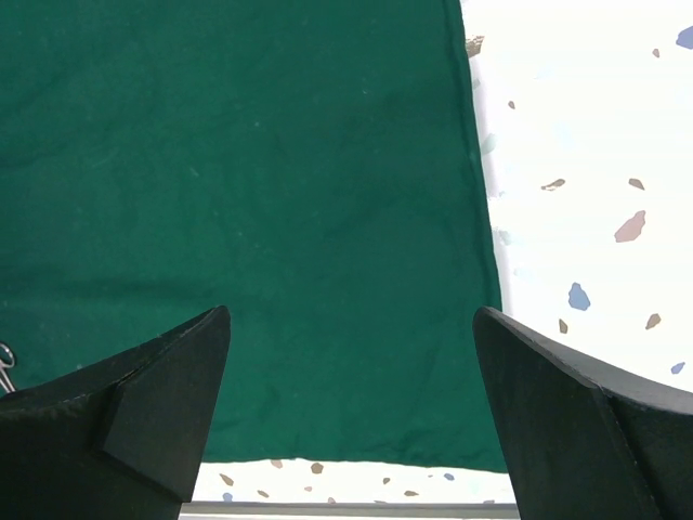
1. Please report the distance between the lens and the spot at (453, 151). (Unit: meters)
0.254
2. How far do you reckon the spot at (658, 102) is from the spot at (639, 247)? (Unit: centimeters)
8.4
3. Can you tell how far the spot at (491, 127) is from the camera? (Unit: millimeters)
247
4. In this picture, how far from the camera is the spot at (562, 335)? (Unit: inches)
11.4
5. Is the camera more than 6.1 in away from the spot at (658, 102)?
yes
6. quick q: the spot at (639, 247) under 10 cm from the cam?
no
